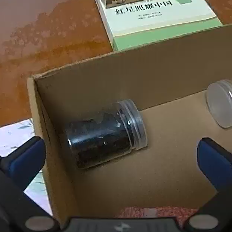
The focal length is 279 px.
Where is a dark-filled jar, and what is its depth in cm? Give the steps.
Position in the image: (104, 140)
Opposite edges: (70, 149), (142, 120)
Size in the image = sqrt((142 - 70)^2 + (149 - 120)^2) = 78 px
True size: about 7.4 cm
Depth = focal length * true size / size in the image = 279 * 7.4 / 78 = 26.5 cm
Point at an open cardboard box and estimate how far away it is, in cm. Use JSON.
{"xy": [162, 56], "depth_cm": 26.6}
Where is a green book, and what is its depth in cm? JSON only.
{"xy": [162, 18], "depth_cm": 40.7}
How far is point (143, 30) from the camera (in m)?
0.394
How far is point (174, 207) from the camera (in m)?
0.235
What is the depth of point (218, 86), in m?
0.301
